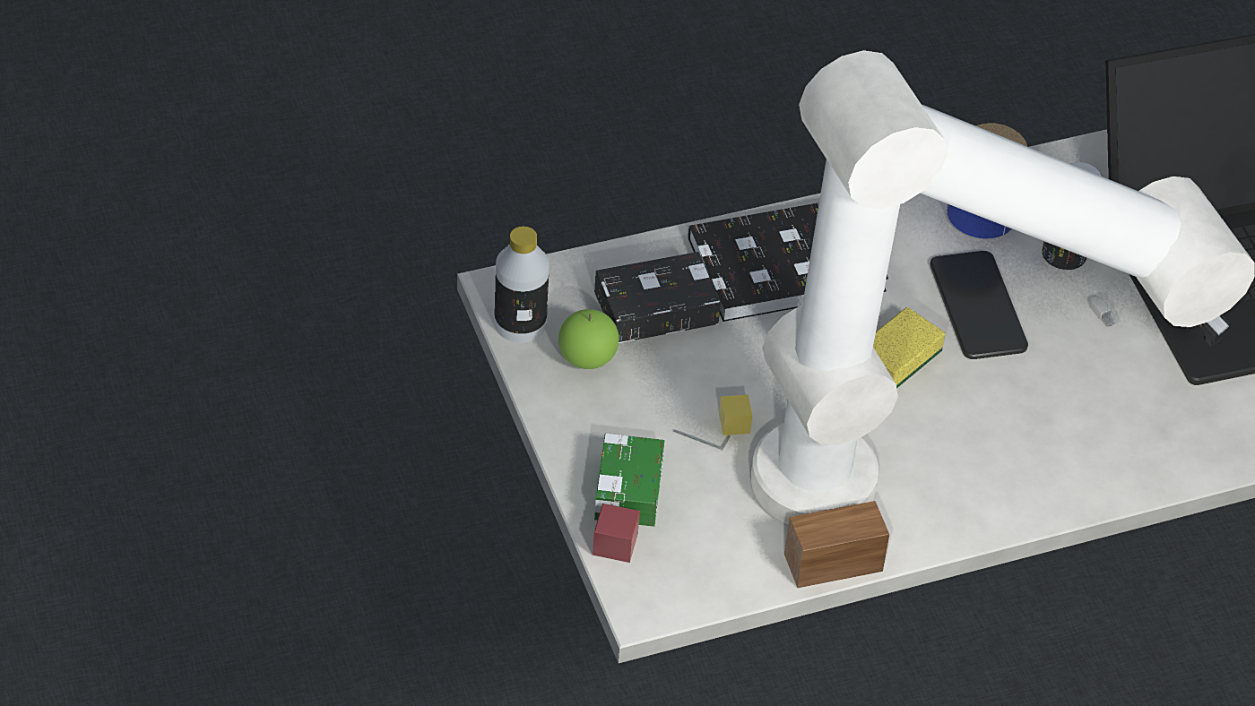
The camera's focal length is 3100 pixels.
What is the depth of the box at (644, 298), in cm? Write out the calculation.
Real size ~ 13.2 cm
Opposite edges: (601, 307), (713, 286)
Size in pixels = sqrt((713 - 601)**2 + (307 - 286)**2) = 114 px
Depth = focal length * real size / size in pixels = 3100 * 13.2 / 114 = 358.9 cm
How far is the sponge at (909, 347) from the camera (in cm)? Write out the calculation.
Real size ~ 6.5 cm
Opposite edges: (889, 322), (924, 364)
Size in pixels = sqrt((924 - 889)**2 + (364 - 322)**2) = 55 px
Depth = focal length * real size / size in pixels = 3100 * 6.5 / 55 = 366.4 cm
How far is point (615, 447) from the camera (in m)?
3.381
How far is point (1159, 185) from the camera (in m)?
3.158
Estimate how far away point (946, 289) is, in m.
3.607
